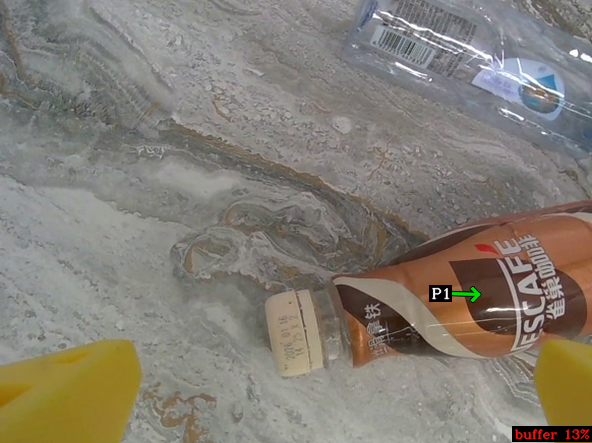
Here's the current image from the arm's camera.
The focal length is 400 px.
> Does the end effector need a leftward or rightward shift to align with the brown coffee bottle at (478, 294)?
right
